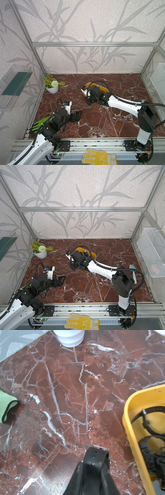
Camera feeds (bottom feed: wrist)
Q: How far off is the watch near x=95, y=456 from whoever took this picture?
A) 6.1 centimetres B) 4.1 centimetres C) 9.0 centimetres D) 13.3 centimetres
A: C
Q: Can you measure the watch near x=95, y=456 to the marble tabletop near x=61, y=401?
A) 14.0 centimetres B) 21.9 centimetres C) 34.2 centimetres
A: B
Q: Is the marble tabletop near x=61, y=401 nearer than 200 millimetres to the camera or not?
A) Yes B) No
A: B
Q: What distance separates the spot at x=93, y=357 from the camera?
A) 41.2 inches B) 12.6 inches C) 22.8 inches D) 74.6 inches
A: B
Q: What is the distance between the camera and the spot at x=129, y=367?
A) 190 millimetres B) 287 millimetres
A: B
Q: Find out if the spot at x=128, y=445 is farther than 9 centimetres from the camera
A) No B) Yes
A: B
